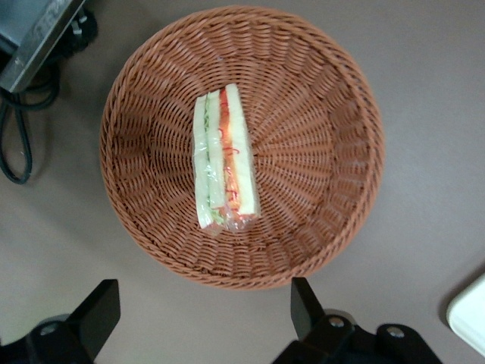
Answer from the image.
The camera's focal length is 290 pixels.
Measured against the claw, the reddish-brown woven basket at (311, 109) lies right.
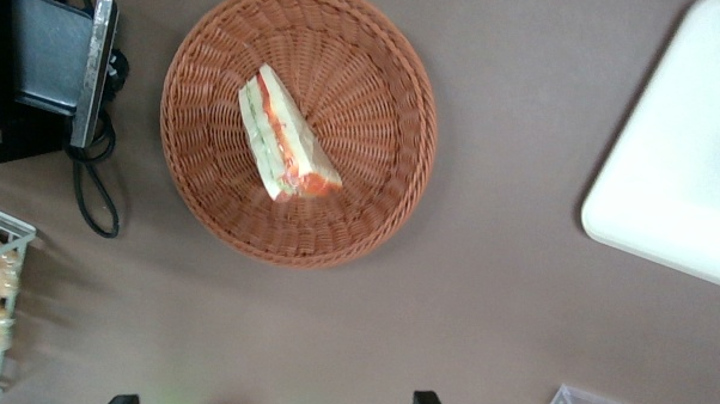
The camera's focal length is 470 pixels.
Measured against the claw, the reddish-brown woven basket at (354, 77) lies right.
